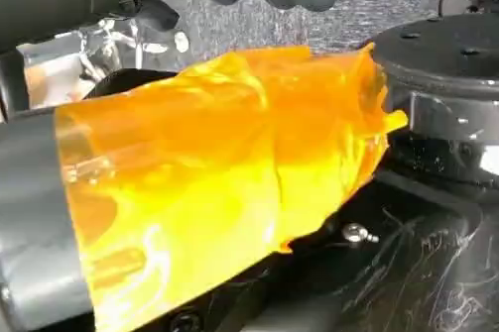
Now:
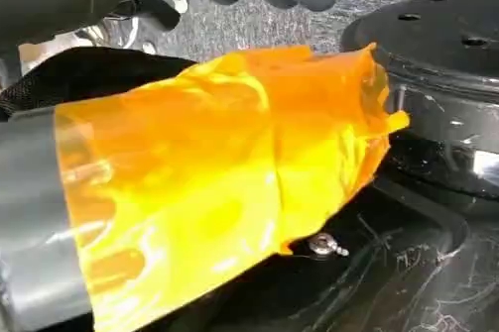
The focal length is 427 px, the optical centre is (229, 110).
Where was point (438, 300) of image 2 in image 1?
[461, 283]
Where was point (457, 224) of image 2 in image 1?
[472, 210]
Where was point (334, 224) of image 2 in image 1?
[362, 217]
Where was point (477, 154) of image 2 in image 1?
[482, 147]
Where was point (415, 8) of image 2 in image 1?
[413, 28]
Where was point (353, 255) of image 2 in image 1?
[383, 241]
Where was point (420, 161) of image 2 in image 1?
[433, 159]
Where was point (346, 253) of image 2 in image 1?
[376, 239]
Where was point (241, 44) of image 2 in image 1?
hidden
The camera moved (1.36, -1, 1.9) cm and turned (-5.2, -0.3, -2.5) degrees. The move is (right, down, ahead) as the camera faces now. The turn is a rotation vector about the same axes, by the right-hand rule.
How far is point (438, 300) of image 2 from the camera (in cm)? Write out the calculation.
Same point in image 1: (461, 283)
Lens distortion: small
Without the rotation = (461, 283) rotated by (5.2, 0.3, 2.5) degrees = (450, 249)
Disparity in y = 249 - 300 = -51 px
Pixels from centre = 249 - 110 = 139 px
Depth = (focal length * move down - pixels from centre * move ahead) / disparity = (427 * (-1) - 139 * 1.9) / (-51) = (-427 - 264.1) / (-51) = -691.1 / (-51) = 13.6 cm
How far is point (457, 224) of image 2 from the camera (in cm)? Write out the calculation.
Same point in image 1: (472, 210)
Lens distortion: small
Without the rotation = (472, 210) rotated by (5.2, 0.3, 2.5) degrees = (467, 180)
Disparity in y = 180 - 224 = -44 px
Pixels from centre = 180 - 110 = 70 px
Depth = (focal length * move down - pixels from centre * move ahead) / disparity = (427 * (-1) - 70 * 1.9) / (-44) = (-427 - 133) / (-44) = -560 / (-44) = 12.7 cm
